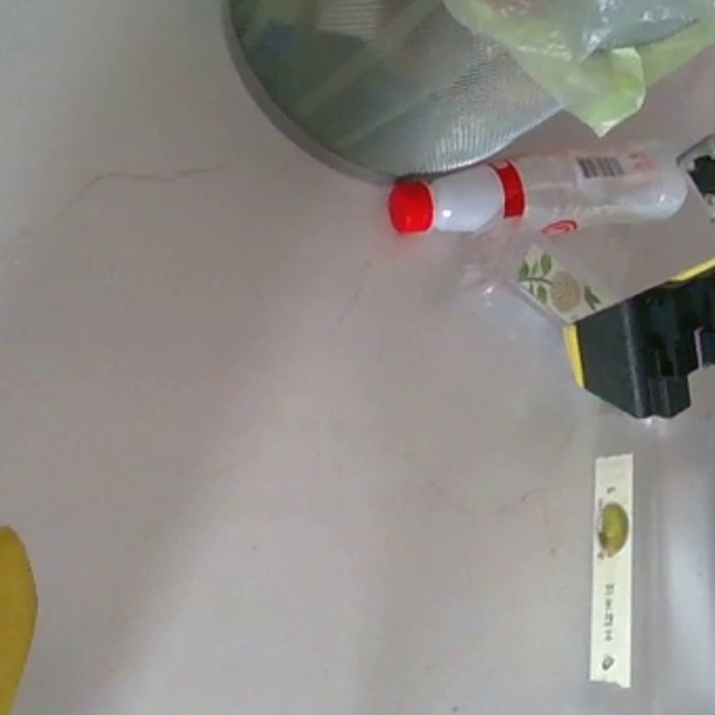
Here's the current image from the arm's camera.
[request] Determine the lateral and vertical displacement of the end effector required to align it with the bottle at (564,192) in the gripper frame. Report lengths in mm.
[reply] Right 118 millimeters and down 114 millimeters
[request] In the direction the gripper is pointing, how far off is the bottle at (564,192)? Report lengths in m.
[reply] Roughly 0.42 meters
